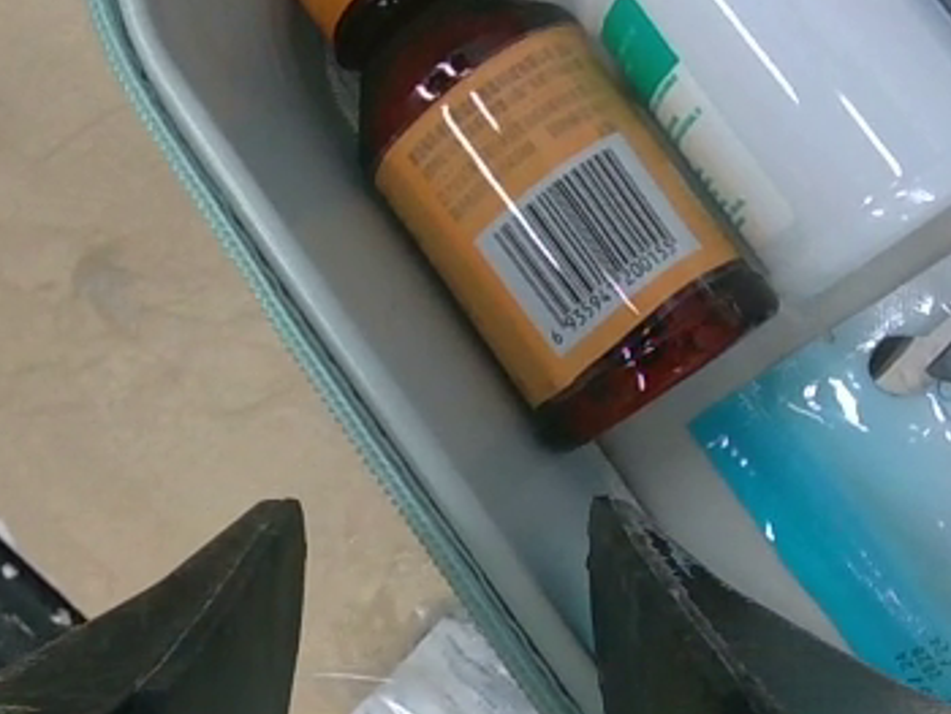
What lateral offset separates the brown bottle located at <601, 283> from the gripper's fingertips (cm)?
From here, 2.3 centimetres right.

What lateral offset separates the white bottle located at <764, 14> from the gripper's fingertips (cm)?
From here, 4.6 centimetres right.

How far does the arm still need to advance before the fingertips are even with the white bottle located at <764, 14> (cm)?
It's 5.7 centimetres.

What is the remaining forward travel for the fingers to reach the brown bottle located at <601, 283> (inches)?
1.2 inches forward.

